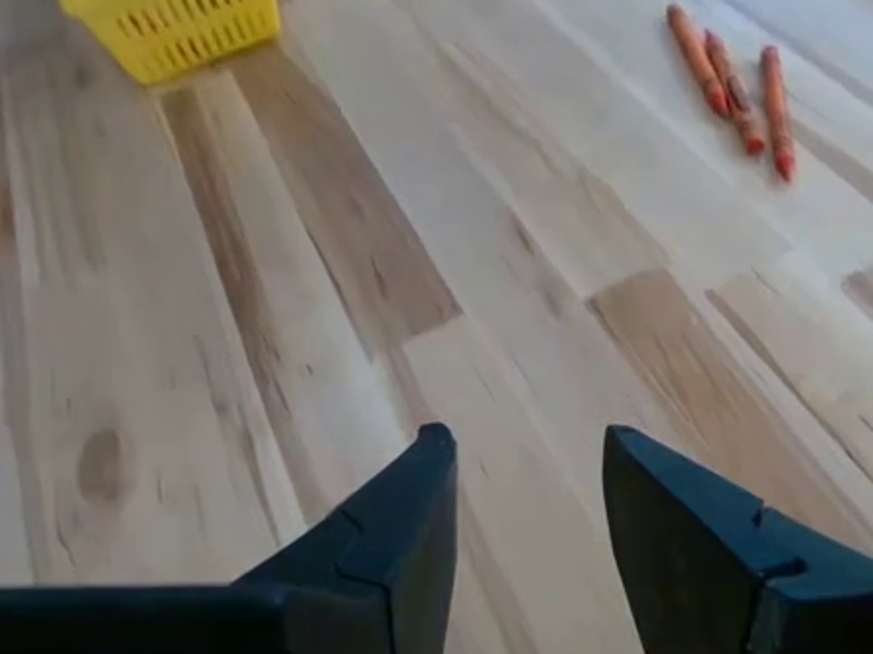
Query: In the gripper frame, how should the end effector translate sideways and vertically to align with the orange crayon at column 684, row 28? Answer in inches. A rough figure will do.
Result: It's 4 in to the right and 4 in up.
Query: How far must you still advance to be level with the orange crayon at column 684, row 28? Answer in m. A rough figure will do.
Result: 0.28 m ahead.
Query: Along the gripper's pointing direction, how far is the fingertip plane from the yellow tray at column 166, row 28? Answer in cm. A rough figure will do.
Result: 29 cm.
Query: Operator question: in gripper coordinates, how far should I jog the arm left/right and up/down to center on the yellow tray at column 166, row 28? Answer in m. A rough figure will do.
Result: The in-plane displacement from the gripper axis to the yellow tray at column 166, row 28 amounts to 0.18 m to the left and 0.10 m up.
